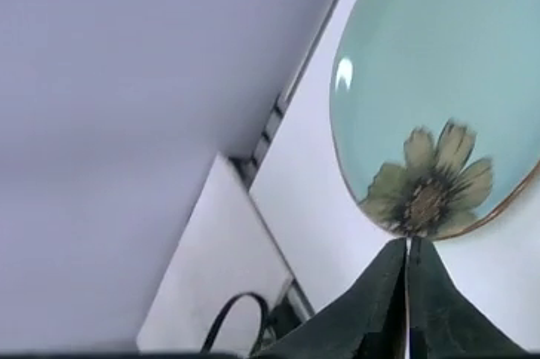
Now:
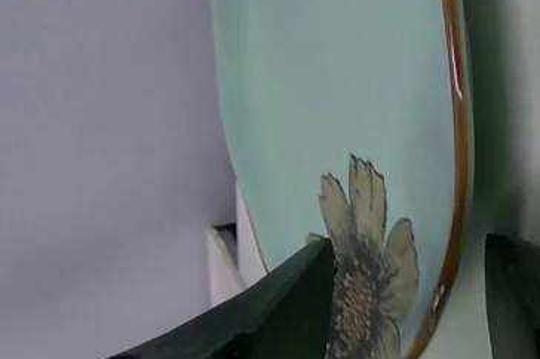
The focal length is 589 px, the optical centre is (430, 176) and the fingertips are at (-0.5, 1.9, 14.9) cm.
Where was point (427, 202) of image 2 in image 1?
[513, 153]
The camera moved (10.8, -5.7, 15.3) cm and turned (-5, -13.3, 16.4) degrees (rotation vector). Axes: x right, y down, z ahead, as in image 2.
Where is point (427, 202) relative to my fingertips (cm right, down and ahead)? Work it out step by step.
Same point in image 1: (513, 153)
Lens distortion: small
Corrected for the turn = (513, 153) rotated by (5, 13.3, -16.4) degrees = (641, 54)
Shift in x = 641 - 427 = 214 px
Pixels from centre = 641 - 430 = 211 px
Depth = (focal length * move right - pixels from centre * move ahead) / shift = (589 * 10.8 - 211 * 15.3) / 214 = (6361.2 - 3228.3) / 214 = 3132.9 / 214 = 14.6 cm
Right of the camera = (x - centre x) * depth / focal length = (427 - 430) * 14.6 / 589 = -0.1 cm
Down from the camera = (y - centre y) * depth / focal length = (202 - 176) * 14.6 / 589 = 0.6 cm
From the fingertips = (right, down, depth) - fingertips = (-0.1, 0.6, 14.6) - (-0.5, 1.9, 14.9) = (0.4, -1.3, -0.3) cm
Between the fingers? maybe
